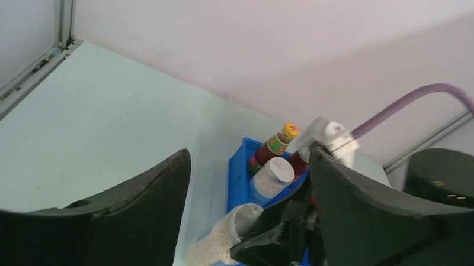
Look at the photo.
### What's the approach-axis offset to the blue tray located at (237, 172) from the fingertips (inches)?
7.6 in

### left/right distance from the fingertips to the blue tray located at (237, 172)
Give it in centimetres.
left: 3.0 cm

